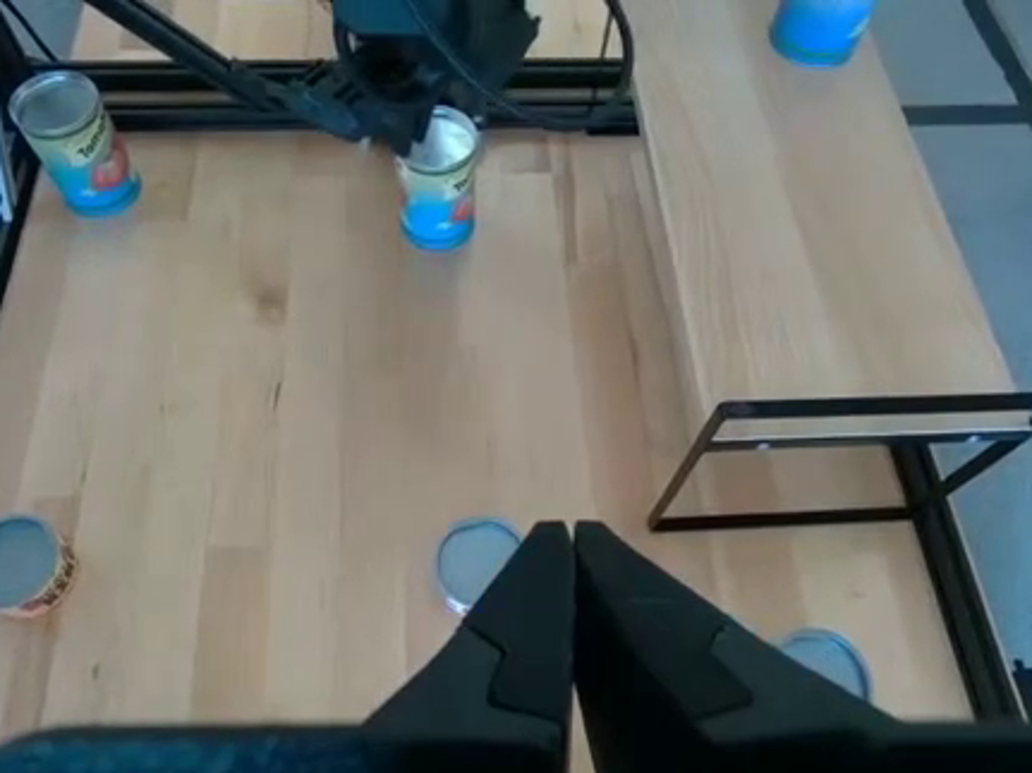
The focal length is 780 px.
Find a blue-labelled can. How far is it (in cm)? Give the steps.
Position in the image: (58, 111)
Edge pixels: (44, 164), (111, 122)
Size in the image = sqrt((111 - 44)^2 + (164 - 122)^2) = 79 px
Actual size ≈ 6.4 cm
Distance from the camera = focal length * actual size / size in the image = 780 * 6.4 / 79 = 63.2 cm
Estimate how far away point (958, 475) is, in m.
0.537
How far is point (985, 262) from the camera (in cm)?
174.8
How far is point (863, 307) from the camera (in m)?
0.490
